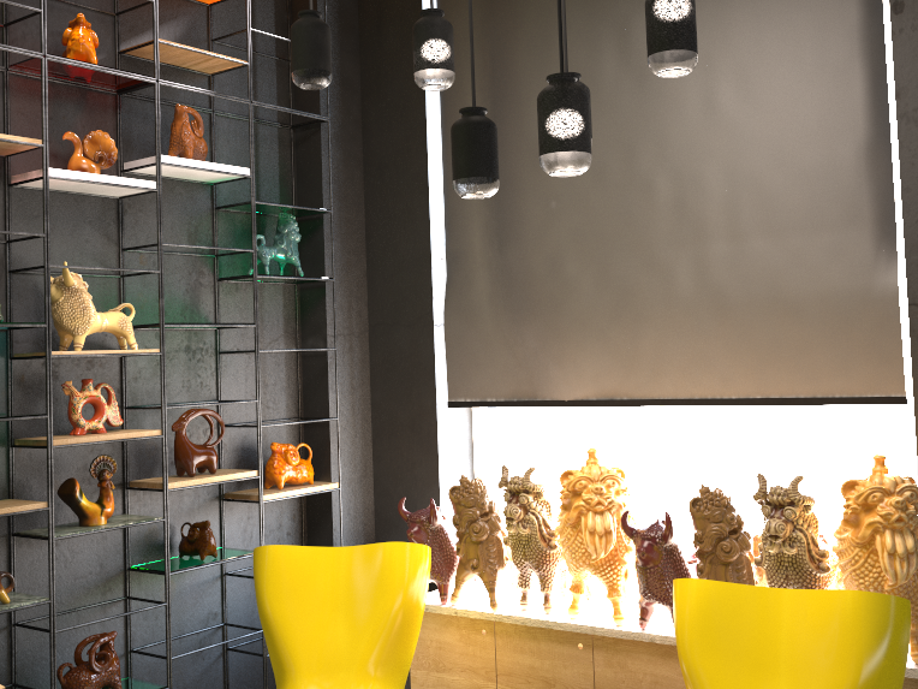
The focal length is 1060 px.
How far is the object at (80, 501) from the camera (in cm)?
418.2
